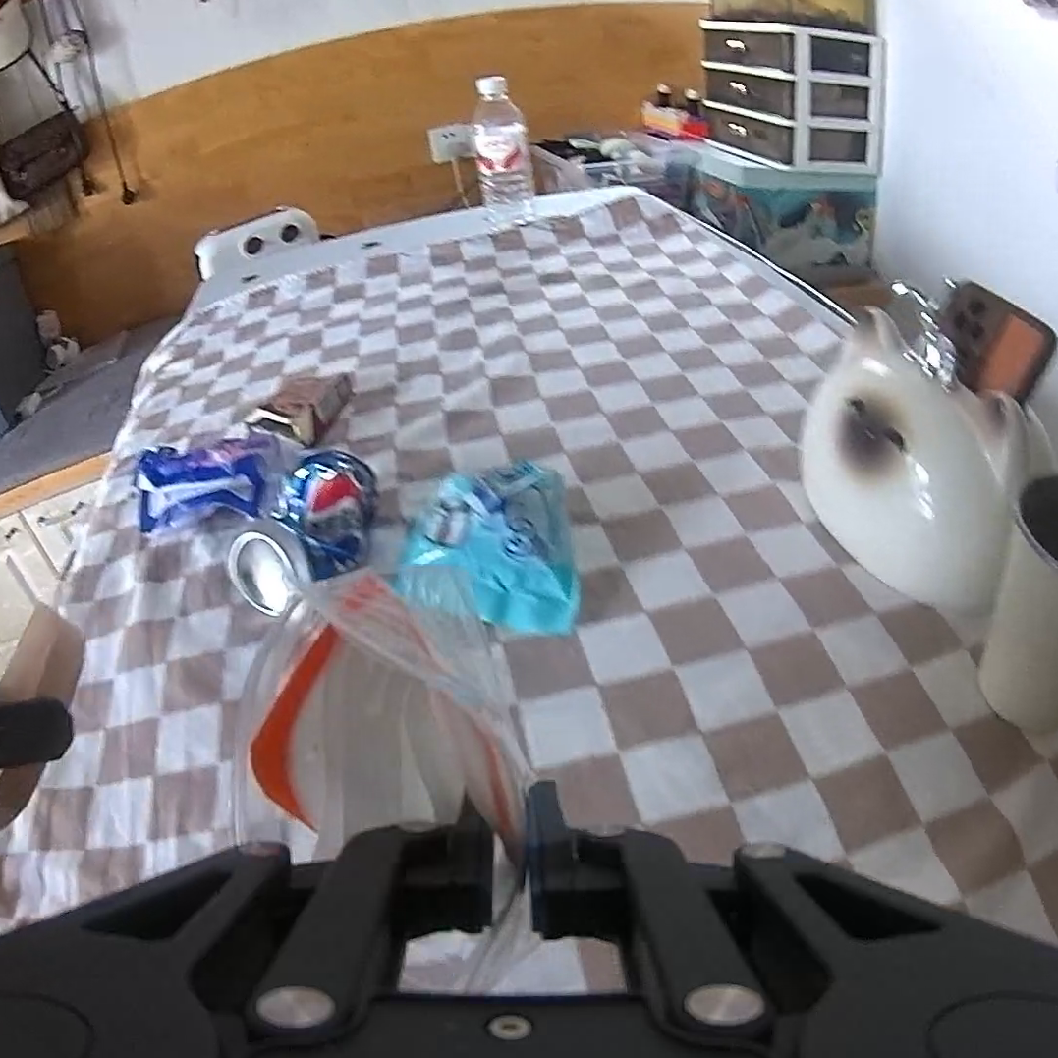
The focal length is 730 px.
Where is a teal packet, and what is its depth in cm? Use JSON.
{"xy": [497, 527], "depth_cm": 36.7}
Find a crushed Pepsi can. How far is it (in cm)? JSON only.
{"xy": [311, 535], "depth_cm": 38.6}
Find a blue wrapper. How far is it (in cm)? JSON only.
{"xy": [235, 473], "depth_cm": 44.8}
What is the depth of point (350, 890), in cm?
7.8
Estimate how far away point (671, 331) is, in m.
0.600
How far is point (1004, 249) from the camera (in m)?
0.861
